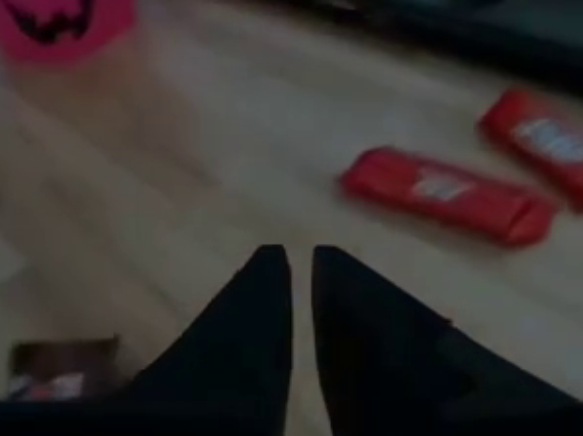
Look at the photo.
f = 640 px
**Question:** I need the length of the red candy bar @ (398,178). [centimeters] Just the number.
**Answer:** 8.7

**Question:** Give me the depth of the red candy bar @ (398,178). [centimeters] Just the number.
**Answer:** 29.0

